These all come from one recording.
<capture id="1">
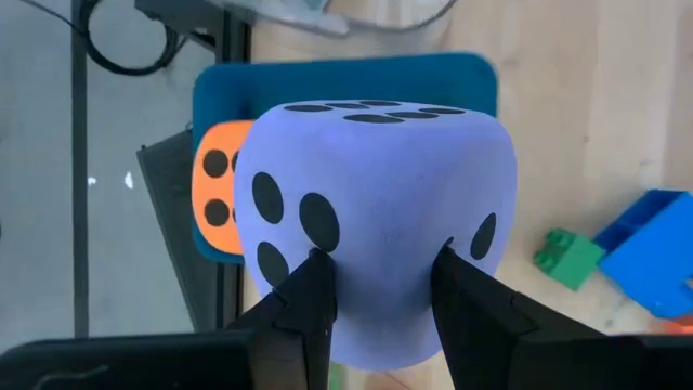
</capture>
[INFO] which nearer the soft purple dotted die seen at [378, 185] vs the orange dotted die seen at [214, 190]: soft purple dotted die
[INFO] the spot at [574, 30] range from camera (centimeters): 23.5
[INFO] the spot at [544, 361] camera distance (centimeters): 5.2
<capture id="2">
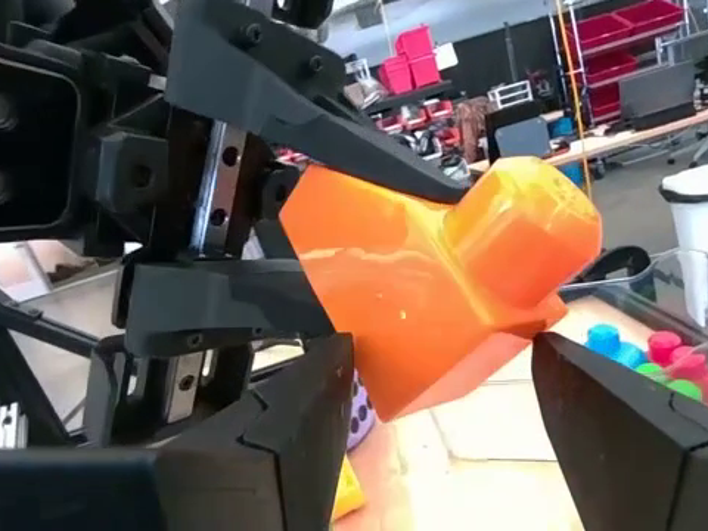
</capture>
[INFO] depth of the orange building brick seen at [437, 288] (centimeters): 9.0
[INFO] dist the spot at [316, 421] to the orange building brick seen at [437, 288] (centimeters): 3.3
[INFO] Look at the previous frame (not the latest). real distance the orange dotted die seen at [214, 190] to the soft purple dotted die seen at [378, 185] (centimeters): 15.0
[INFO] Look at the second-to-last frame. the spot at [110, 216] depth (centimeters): 137.6
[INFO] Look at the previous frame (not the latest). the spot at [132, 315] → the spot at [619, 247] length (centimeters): 161.3
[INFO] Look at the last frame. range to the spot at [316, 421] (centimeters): 7.4
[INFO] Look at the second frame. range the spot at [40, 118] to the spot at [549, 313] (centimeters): 13.6
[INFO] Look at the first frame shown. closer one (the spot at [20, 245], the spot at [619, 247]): spot at [619, 247]
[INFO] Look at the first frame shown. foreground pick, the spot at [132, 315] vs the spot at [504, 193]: spot at [504, 193]
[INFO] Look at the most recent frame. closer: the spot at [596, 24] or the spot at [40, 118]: spot at [40, 118]
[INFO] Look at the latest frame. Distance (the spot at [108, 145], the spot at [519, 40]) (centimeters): 531.3
